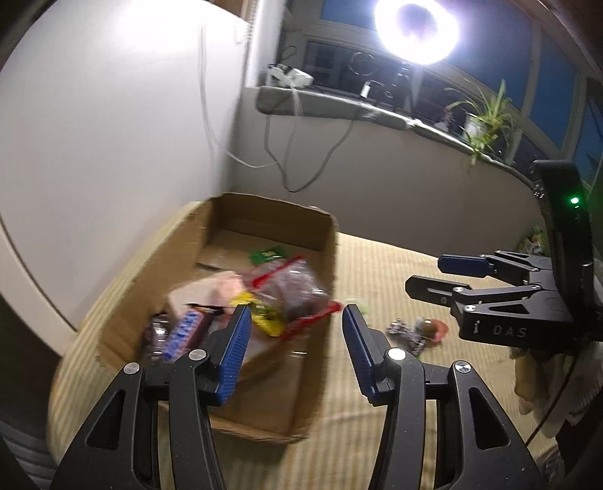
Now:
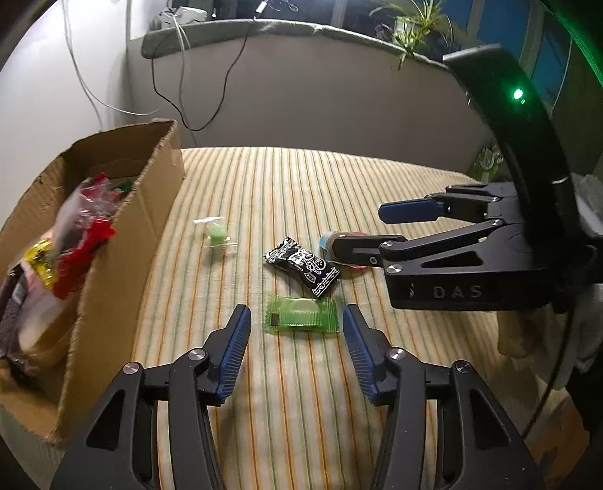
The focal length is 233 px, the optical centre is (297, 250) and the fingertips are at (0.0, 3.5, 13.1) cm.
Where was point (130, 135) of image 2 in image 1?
[289, 210]
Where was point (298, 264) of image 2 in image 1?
[406, 336]
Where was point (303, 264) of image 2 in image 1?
[408, 336]
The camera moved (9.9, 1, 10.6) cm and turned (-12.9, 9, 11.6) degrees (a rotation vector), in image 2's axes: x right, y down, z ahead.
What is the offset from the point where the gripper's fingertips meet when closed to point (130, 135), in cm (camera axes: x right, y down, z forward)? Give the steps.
In image 1: (289, 210)
Lens distortion: too large to triangulate
Estimated depth ≈ 17.3 cm
Right of the camera ≈ -17.4 cm
Down from the camera ≈ -12.0 cm
From the fingertips = (right, down, depth) − fingertips = (-17.4, -12.0, 17.3) − (0.0, 3.5, 13.1) = (-17.4, -15.5, 4.2) cm
Between the fingers? no
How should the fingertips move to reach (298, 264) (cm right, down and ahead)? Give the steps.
In image 1: (406, 336)
Lens distortion: too large to triangulate
Estimated depth ≈ 16.0 cm
Right of the camera = (x − centre x) × depth ÷ focal length = (298 − 297) × 16.0 ÷ 233 = 0.1 cm
Down from the camera = (y − centre y) × depth ÷ focal length = (264 − 250) × 16.0 ÷ 233 = 1.0 cm
From the fingertips = (right, down, depth) − fingertips = (0.1, 1.0, 16.0) − (0.0, 3.5, 13.1) = (0.1, -2.5, 2.9) cm
Between the fingers? no
